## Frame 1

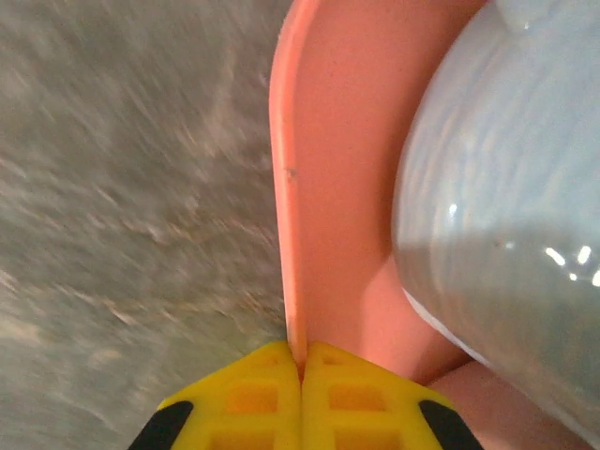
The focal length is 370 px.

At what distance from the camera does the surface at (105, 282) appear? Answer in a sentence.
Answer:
I'd say 2.9 in.
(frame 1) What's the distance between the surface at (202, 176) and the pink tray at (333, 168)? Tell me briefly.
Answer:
Around 1.1 in.
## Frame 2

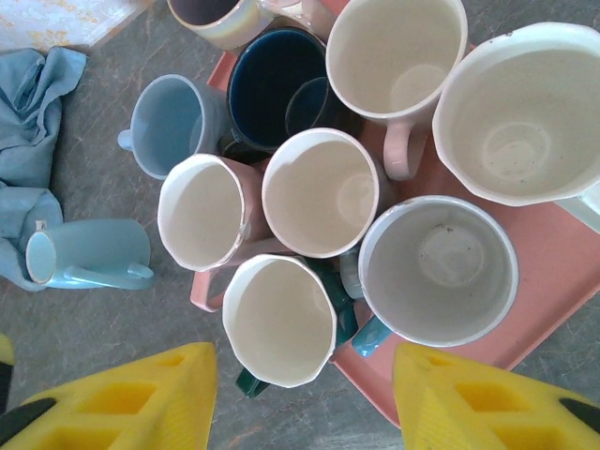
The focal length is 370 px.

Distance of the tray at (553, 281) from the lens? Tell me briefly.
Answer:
Roughly 10.1 in from the viewpoint.
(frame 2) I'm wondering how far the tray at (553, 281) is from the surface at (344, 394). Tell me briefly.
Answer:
About 7.7 in.
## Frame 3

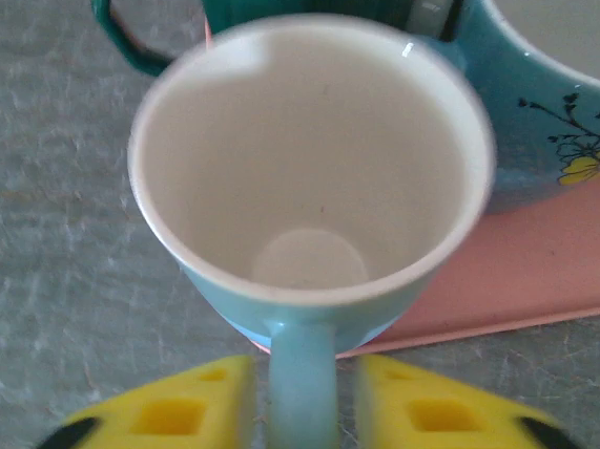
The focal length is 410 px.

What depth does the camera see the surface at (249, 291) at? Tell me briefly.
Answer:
2.7 in, roughly.
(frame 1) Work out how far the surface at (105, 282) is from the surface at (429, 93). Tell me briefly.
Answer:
Around 3.0 in, point to point.
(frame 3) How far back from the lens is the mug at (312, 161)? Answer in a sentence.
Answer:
It's about 5.3 in away.
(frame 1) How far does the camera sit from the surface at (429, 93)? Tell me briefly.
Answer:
Depth: 2.9 in.
